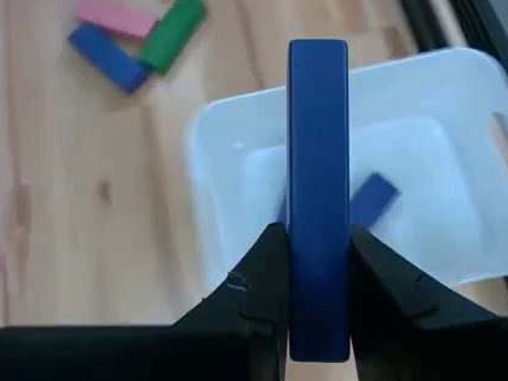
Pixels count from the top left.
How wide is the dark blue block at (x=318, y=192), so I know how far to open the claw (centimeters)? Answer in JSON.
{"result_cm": 1.4}
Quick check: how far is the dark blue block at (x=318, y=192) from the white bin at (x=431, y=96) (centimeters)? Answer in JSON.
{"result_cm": 22.2}
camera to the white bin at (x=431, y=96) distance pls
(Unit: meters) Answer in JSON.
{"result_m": 0.280}
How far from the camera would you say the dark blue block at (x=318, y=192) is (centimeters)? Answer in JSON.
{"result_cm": 9.1}
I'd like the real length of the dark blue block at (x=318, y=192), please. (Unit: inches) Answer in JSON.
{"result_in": 2.9}
